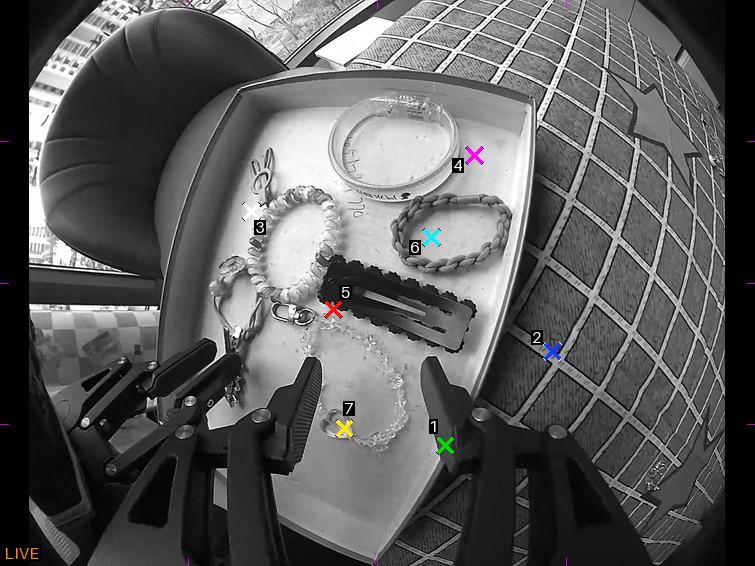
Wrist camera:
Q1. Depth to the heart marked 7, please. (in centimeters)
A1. Roughly 14.8 cm.

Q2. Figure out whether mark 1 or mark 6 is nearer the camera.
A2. Mark 1.

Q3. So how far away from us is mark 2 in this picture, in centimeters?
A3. Roughly 12.0 cm.

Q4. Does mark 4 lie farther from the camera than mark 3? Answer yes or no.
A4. No.

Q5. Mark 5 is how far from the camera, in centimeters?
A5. Roughly 15.1 cm.

